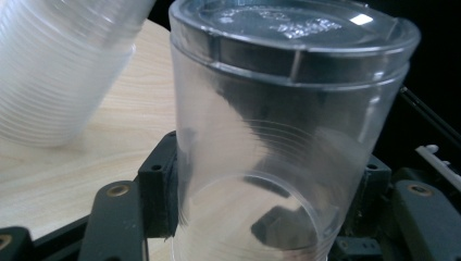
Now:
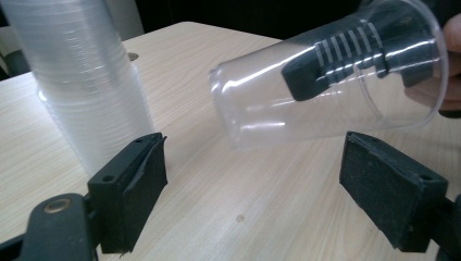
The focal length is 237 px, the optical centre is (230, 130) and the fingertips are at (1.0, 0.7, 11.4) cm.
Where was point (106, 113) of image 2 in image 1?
[72, 60]
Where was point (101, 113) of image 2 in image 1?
[66, 55]
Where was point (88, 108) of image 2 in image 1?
[59, 40]
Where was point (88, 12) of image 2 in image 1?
out of view
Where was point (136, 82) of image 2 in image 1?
[125, 59]
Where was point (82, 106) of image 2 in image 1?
[55, 33]
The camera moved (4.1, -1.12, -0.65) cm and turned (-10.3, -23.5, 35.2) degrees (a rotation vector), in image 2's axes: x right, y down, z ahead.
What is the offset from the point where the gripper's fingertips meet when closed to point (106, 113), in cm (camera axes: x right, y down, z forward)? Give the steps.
In image 1: (72, 60)
Lens distortion: small
With the camera's turn undone = (72, 60) rotated by (10.3, 23.5, -35.2) degrees = (160, 95)
Shift in x = 160 − 106 = 54 px
Pixels from centre = 160 − 230 = -70 px
Depth = (focal length × move right − pixels from centre × move ahead) ÷ shift = (237 × 4.1 − (-70) × (-0.65)) ÷ 54 = (971.7 − 45.5) ÷ 54 = 926.2 ÷ 54 = 17.2 cm
Right of the camera ≈ -9.2 cm
Down from the camera ≈ -1.2 cm
Offset = (right, down, depth) − fingertips = (-9.2, -1.2, 17.2) − (1.0, 0.7, 11.4) = (-10.2, -1.9, 5.8) cm
Would the fingertips close on that exact spot? no
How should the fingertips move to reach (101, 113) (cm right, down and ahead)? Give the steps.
In image 1: (66, 55)
Lens distortion: small
With the camera's turn undone = (66, 55) rotated by (10.3, 23.5, -35.2) degrees = (154, 95)
Shift in x = 154 − 101 = 53 px
Pixels from centre = 154 − 230 = -76 px
Depth = (focal length × move right − pixels from centre × move ahead) ÷ shift = (237 × 4.1 − (-76) × (-0.65)) ÷ 53 = (971.7 − 49.4) ÷ 53 = 922.3 ÷ 53 = 17.4 cm
Right of the camera = (x − centre x) × depth ÷ focal length = (101 − 230) × 17.4 ÷ 237 = -9.5 cm
Down from the camera = (y − centre y) × depth ÷ focal length = (113 − 130) × 17.4 ÷ 237 = -1.2 cm
Offset = (right, down, depth) − fingertips = (-9.5, -1.2, 17.4) − (1.0, 0.7, 11.4) = (-10.5, -1.9, 6.0) cm
Would the fingertips close on that exact spot? no
